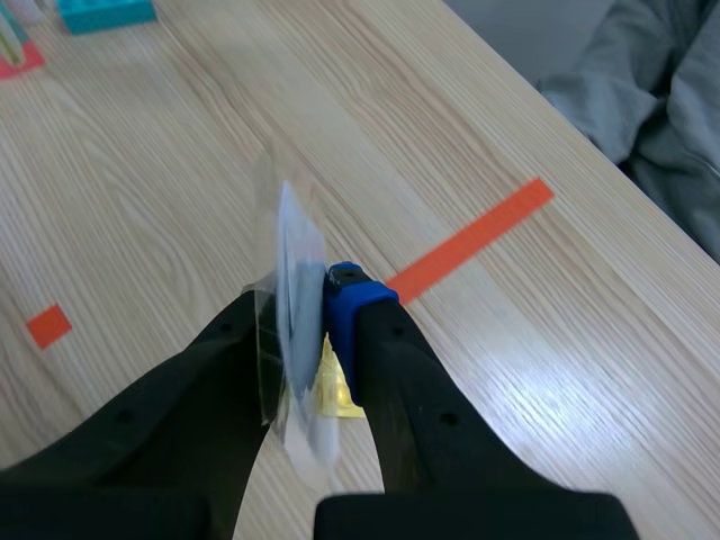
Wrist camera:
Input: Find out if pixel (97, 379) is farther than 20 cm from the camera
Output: yes
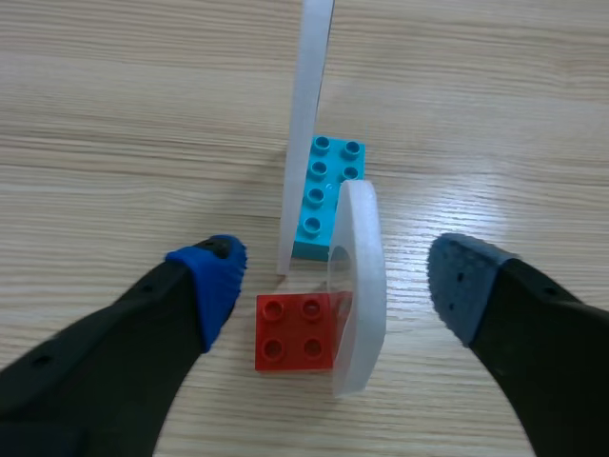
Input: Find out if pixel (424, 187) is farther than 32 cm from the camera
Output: no
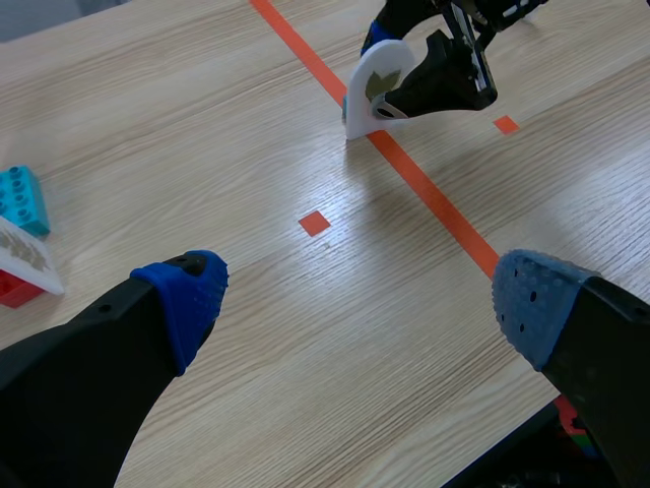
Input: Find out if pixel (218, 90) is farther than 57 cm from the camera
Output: no
